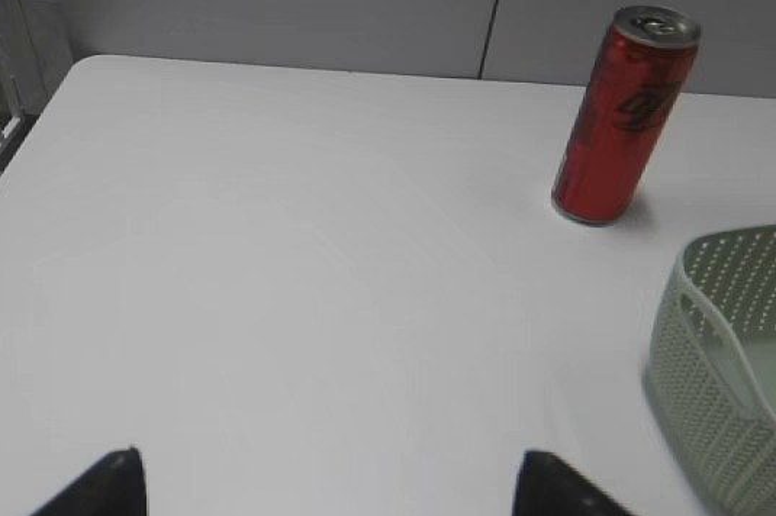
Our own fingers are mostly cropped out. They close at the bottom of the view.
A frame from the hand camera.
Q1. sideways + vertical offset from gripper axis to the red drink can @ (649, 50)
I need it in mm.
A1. Move 197 millimeters right and 71 millimeters up.

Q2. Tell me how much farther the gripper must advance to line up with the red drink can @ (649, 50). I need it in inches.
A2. Approx. 14.3 inches.

